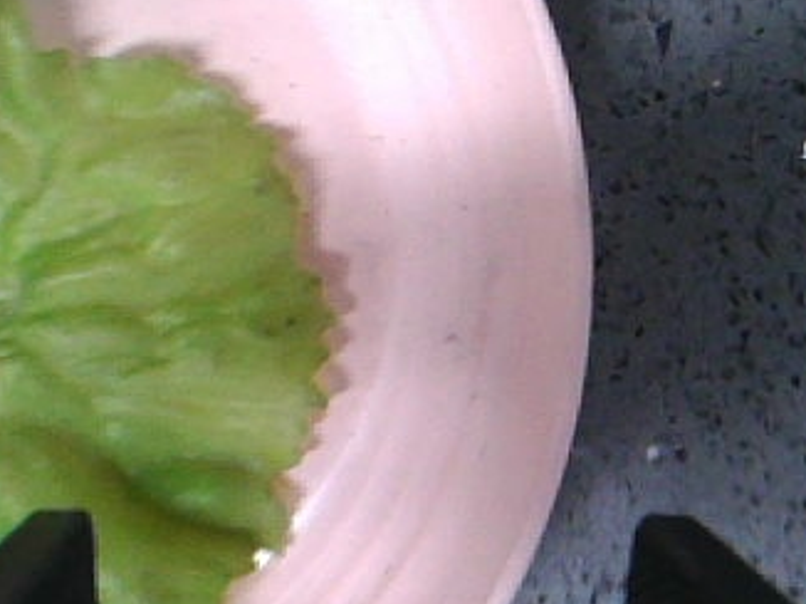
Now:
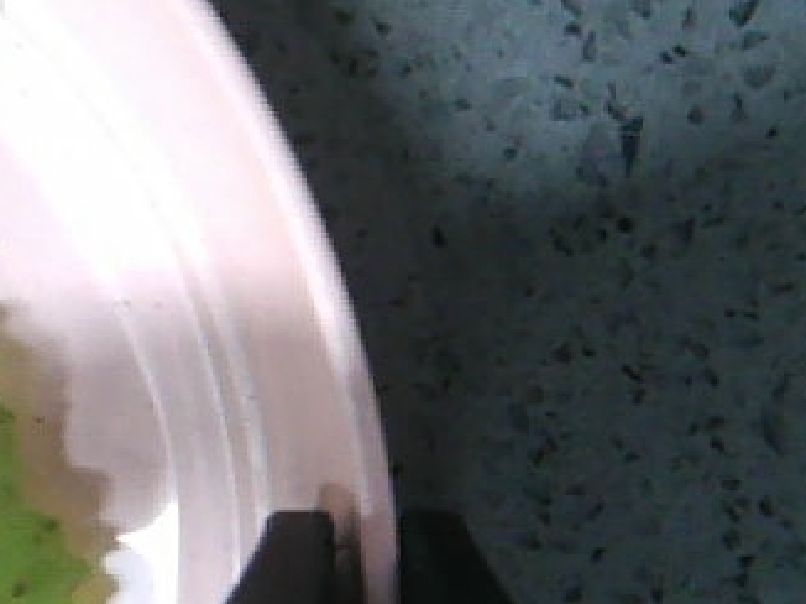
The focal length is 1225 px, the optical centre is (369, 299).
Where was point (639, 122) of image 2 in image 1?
[669, 24]
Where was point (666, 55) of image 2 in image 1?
out of view
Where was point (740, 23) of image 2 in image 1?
out of view
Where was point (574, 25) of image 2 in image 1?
out of view
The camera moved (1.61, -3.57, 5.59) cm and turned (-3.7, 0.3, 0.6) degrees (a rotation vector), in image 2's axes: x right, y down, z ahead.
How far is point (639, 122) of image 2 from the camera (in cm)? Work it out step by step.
In image 1: (669, 24)
Lens distortion: small
With the camera's turn undone = (669, 24) rotated by (3.7, -0.3, -0.6) degrees = (664, -63)
Parallax in y = -63 - 122 = -185 px
Pixels from centre = -63 - 299 = -362 px
Depth = (focal length * move down - pixels from centre * move ahead) / parallax = (1225 * (-3.57) - (-362) * 5.59) / (-185) = (-4373.25 - (-2023.58)) / (-185) = -2349.67 / (-185) = 12.7 cm
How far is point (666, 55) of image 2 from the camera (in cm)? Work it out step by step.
In image 1: out of view, so can't triangulate
Estimated depth ~ 12.9 cm
